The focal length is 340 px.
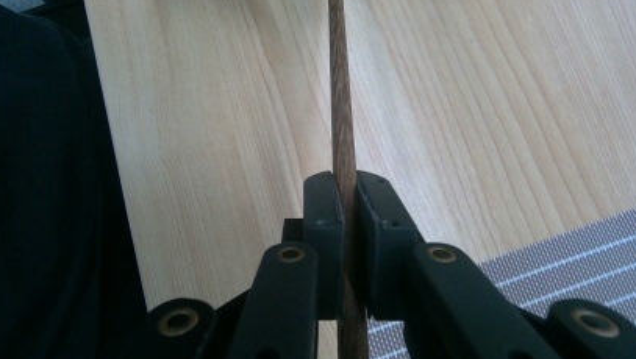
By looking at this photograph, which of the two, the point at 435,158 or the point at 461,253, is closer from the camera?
the point at 461,253

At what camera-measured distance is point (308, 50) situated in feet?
0.617

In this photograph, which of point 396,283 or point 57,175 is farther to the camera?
point 57,175

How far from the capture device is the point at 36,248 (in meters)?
0.172

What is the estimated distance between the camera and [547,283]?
0.168 meters

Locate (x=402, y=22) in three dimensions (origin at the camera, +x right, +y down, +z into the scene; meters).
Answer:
(0.048, -0.090, 0.195)

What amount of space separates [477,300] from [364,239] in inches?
1.29

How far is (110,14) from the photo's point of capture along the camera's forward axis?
0.186 meters

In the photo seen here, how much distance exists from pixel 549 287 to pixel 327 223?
0.491 feet

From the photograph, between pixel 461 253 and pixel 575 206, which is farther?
pixel 575 206

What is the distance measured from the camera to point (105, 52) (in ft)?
0.593

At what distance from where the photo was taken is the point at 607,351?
1.94 inches

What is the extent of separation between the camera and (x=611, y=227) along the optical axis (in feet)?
0.579

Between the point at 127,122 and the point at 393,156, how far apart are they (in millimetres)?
138

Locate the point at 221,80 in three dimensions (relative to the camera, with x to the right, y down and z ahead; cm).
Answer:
(-5.2, -5.3, 18.1)

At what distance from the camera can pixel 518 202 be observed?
0.579 ft

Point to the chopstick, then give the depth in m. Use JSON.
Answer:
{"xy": [343, 94], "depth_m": 0.138}

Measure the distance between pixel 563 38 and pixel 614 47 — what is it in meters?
0.030
